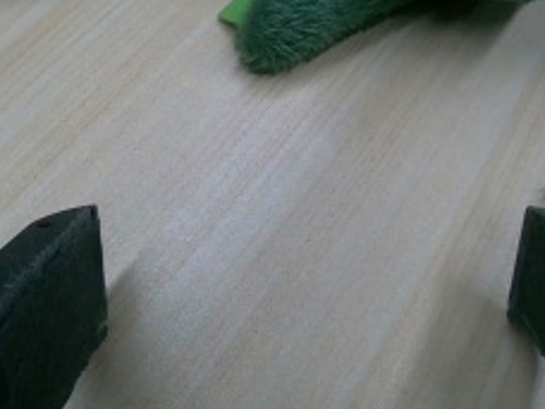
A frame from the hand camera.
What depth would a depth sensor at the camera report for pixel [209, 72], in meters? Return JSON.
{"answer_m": 0.132}
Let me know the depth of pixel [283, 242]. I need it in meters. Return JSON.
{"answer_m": 0.111}
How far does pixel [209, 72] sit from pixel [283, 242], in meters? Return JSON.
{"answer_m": 0.050}
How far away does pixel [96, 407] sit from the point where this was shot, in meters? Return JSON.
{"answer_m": 0.094}
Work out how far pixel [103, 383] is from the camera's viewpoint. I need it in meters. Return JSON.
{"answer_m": 0.096}
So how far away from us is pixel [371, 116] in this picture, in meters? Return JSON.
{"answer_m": 0.127}
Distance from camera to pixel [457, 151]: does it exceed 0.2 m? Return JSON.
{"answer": false}
